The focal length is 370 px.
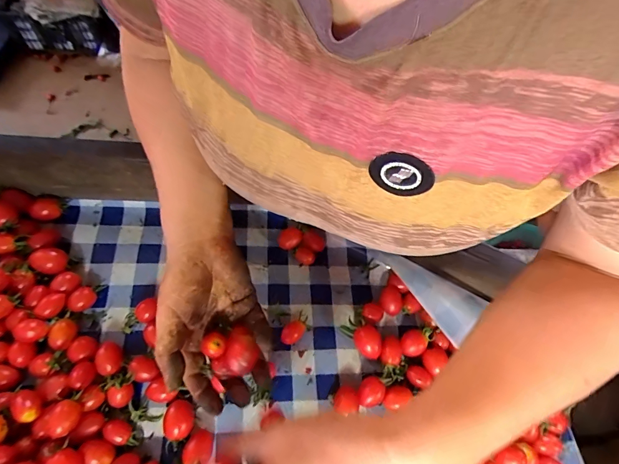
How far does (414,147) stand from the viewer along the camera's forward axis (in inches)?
8.10

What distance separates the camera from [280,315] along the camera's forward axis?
0.403 meters

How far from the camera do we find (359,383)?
1.256ft

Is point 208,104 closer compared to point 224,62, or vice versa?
point 224,62

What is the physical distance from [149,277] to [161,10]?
27.6cm

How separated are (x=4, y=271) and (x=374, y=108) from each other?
38.4cm

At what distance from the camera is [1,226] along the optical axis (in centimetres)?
37.6

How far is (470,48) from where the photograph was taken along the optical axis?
16.7 centimetres

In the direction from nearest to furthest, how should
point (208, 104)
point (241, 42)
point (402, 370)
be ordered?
point (241, 42) < point (208, 104) < point (402, 370)

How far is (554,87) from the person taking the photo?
0.160 meters

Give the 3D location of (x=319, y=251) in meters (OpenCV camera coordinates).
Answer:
(0.012, 0.023, 0.444)

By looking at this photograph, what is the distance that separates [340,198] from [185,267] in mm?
139

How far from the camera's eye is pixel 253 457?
0.232 meters

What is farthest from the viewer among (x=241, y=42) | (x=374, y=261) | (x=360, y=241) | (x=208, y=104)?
(x=374, y=261)

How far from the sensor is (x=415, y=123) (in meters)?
0.199

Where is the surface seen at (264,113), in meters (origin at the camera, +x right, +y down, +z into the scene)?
(-0.029, -0.075, 0.233)

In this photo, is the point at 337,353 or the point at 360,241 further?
the point at 337,353

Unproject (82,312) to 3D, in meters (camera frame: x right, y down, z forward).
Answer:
(-0.233, 0.082, 0.377)

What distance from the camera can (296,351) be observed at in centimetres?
38.8

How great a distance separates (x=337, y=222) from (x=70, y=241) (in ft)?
1.049

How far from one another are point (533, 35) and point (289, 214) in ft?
0.628

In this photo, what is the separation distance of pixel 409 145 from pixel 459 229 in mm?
70
